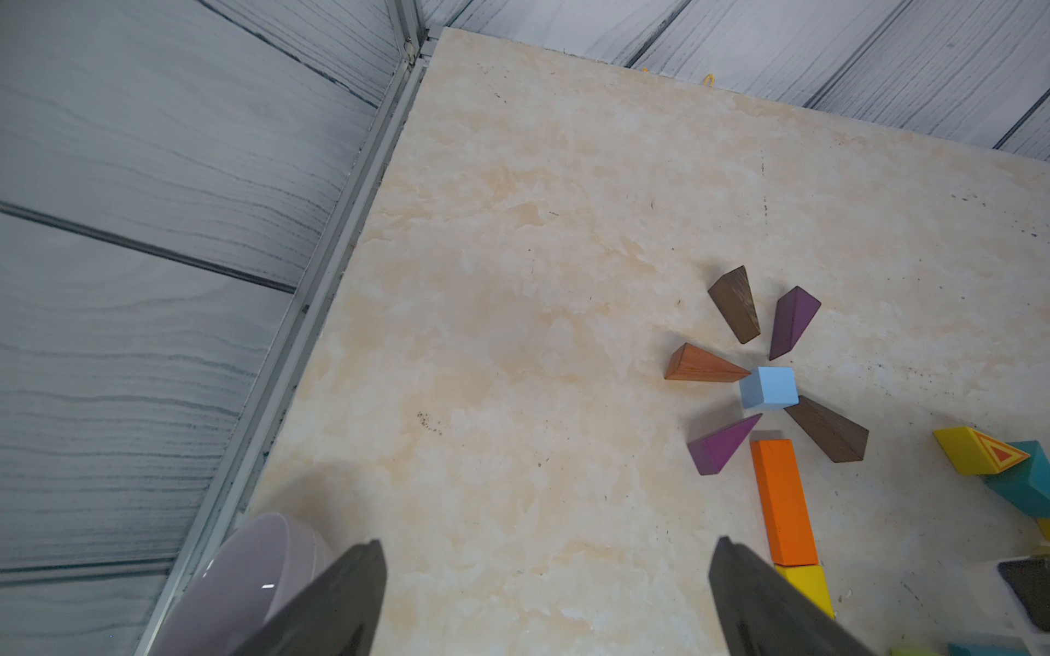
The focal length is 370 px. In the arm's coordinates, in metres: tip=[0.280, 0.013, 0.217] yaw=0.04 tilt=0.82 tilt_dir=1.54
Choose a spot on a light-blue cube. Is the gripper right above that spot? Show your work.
Light-blue cube: at (767, 388)
Going straight down, the gripper lands at: (518, 513)
Gap right in the image ≈ 0.201 m
Gap up in the image ≈ 0.090 m
Image right, in the arm's axes = (cos(yaw), sin(yaw)) = (cos(0.04), sin(0.04)) = (0.999, 0.040)
Image up, in the arm's axes = (-sin(yaw), cos(yaw)) = (-0.040, 0.999)
Move = gap right × image right + gap up × image up = 0.201 × (0.999, 0.040) + 0.090 × (-0.040, 0.999) = (0.197, 0.098) m
Goal = tip + move = (0.280, 0.013) + (0.197, 0.098) = (0.477, 0.111) m
Distance to move = √(0.197² + 0.098²) = 0.220 m
Lined up (within 0.02 m)? 0.220 ≥ 0.02, so no
